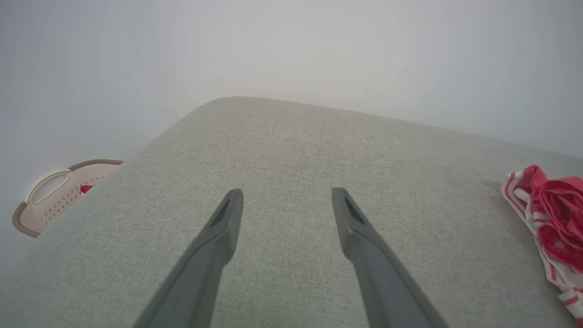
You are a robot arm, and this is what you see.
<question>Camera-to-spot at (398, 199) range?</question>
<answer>22.5 centimeters</answer>
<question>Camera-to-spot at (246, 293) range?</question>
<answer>16.9 centimeters</answer>
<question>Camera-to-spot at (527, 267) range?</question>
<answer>17.5 centimeters</answer>
